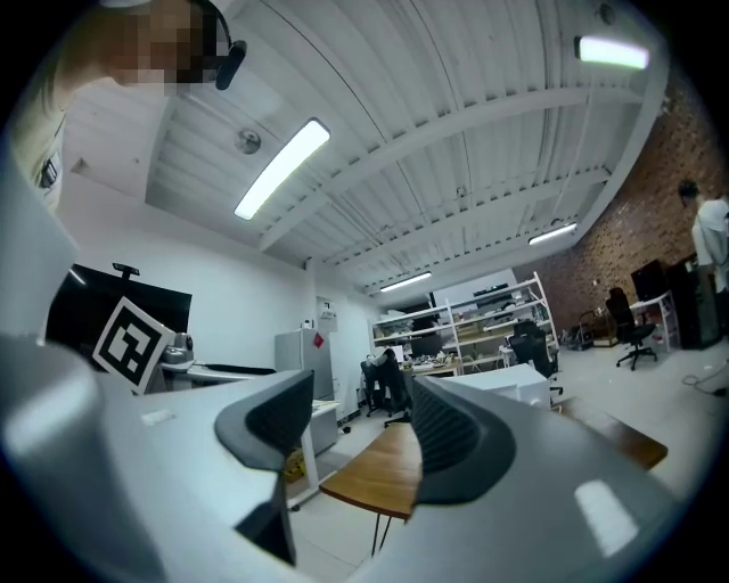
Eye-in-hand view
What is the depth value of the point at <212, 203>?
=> 1.71 m
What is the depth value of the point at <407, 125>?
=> 1.35 m
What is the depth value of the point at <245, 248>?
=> 2.37 m
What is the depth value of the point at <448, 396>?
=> 0.07 m
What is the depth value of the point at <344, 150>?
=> 1.56 m
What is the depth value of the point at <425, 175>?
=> 2.01 m
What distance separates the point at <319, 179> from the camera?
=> 1.82 m
